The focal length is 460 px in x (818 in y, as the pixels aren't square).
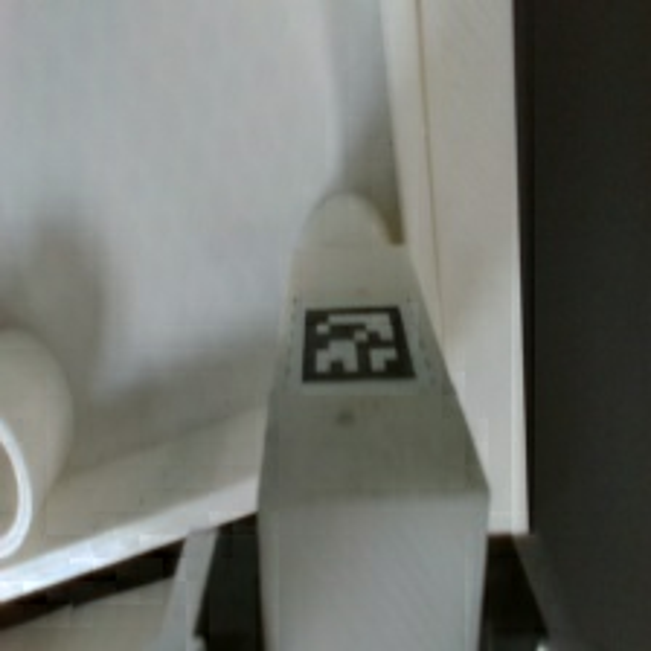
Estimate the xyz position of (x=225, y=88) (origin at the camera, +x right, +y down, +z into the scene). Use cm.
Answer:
(-3.1, -3.9, 13.7)

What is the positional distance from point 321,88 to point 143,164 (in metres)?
0.06

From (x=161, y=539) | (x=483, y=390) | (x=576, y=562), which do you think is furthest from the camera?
(x=576, y=562)

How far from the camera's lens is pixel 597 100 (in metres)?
0.14

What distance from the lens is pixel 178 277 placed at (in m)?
0.15

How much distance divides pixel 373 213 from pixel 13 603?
0.538 ft

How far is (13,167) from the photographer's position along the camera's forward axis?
14.3cm

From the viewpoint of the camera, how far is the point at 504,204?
115 mm

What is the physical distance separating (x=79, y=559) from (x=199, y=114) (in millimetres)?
92

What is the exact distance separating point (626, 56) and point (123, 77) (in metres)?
0.15

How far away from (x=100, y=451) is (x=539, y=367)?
0.16 metres

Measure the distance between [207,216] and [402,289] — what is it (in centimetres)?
7.6

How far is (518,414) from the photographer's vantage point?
0.13 metres

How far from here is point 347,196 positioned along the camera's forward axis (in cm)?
14.3

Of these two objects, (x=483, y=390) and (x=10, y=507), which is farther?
(x=10, y=507)

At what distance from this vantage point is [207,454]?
0.16 m

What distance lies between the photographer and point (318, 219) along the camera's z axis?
143mm

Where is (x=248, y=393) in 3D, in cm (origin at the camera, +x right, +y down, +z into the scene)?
(-2.8, 1.4, 16.0)

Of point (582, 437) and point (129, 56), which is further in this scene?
point (582, 437)

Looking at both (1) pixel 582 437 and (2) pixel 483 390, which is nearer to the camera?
(2) pixel 483 390

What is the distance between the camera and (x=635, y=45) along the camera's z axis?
13.4cm

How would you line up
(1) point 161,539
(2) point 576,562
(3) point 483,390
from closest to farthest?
(3) point 483,390 → (1) point 161,539 → (2) point 576,562

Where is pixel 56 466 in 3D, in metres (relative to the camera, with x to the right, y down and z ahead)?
(-0.093, 0.028, 0.157)
